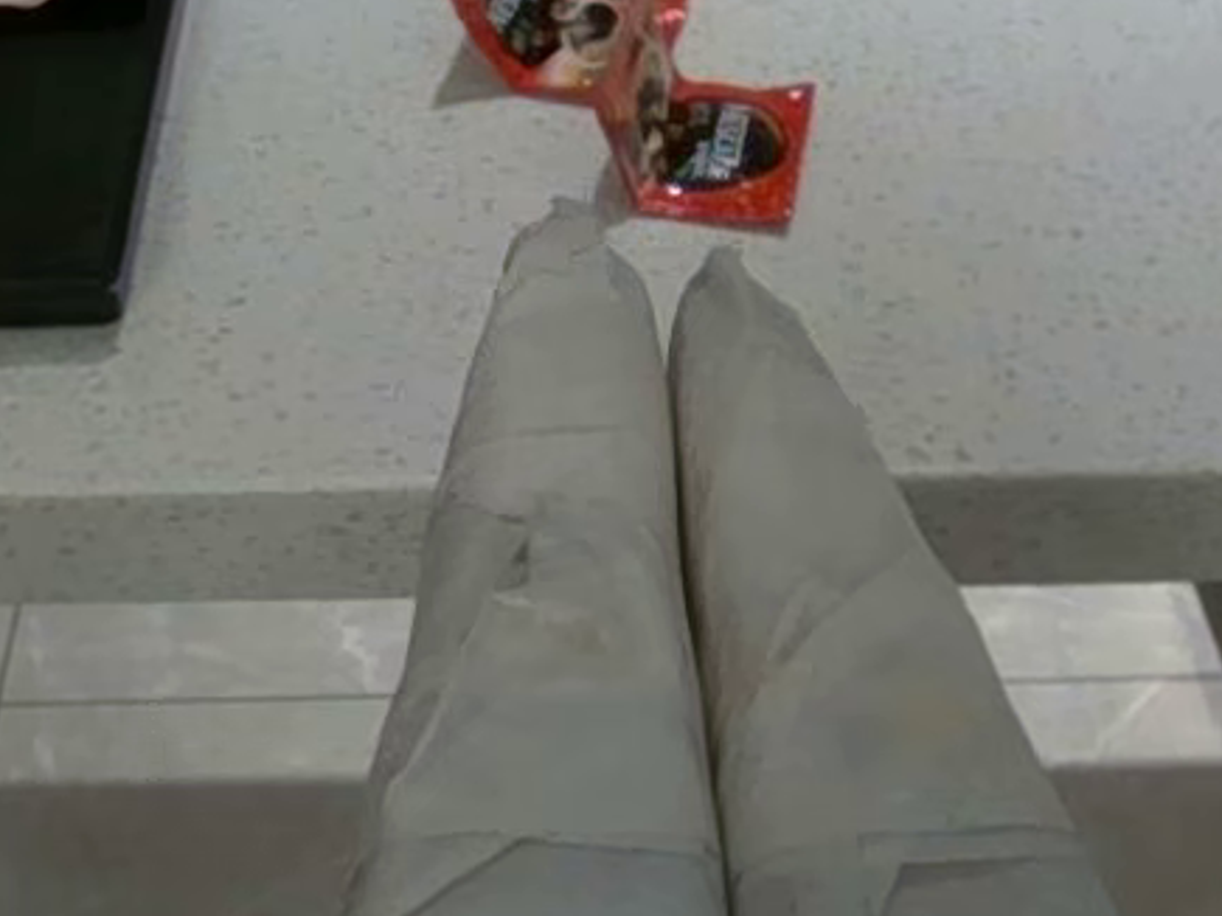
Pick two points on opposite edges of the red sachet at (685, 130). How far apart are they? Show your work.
Actual size ≈ 5.5 cm
Edge pixels: (598, 116), (803, 150)
Size in pixels = √((803 - 598)² + (150 - 116)²) = 208 px
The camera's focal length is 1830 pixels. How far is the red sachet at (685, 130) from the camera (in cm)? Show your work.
Depth = focal length · actual size / size in pixels = 1830 · 5.5 / 208 = 48.4 cm
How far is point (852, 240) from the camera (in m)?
0.458
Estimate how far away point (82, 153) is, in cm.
48.3
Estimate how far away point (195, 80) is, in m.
0.507
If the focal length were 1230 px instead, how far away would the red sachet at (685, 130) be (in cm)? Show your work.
Depth = focal length · actual size / size in pixels = 1230 · 5.5 / 208 = 32.5 cm
